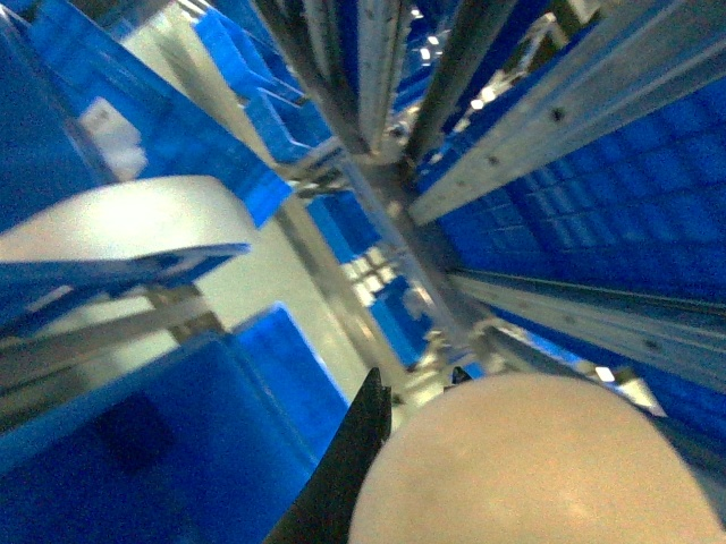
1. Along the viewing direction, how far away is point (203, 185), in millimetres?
583
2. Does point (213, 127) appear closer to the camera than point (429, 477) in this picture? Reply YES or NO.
NO.
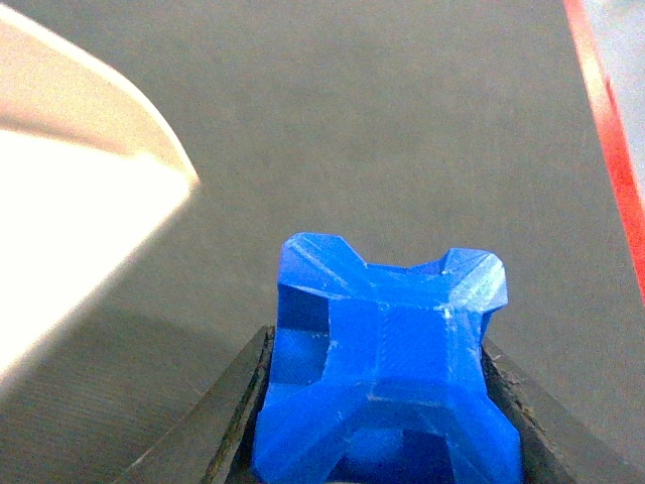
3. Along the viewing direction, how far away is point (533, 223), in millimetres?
353
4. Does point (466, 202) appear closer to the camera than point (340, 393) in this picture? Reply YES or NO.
NO.
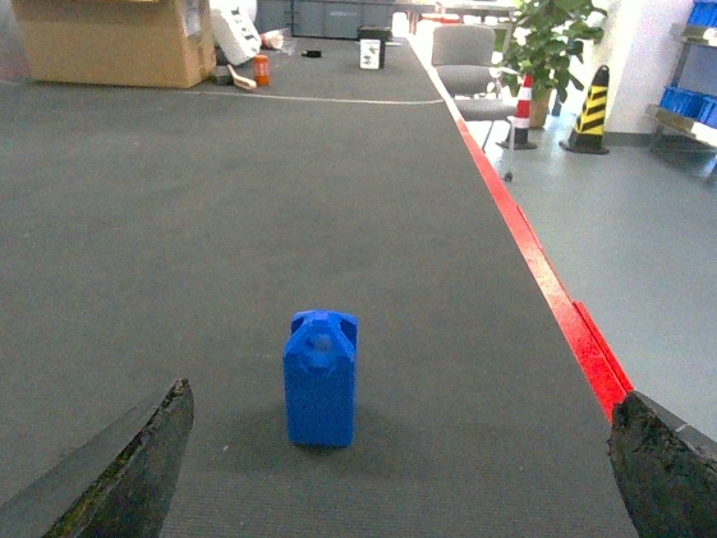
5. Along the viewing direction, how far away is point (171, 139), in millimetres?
1025
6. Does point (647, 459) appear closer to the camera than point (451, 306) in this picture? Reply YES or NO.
YES.
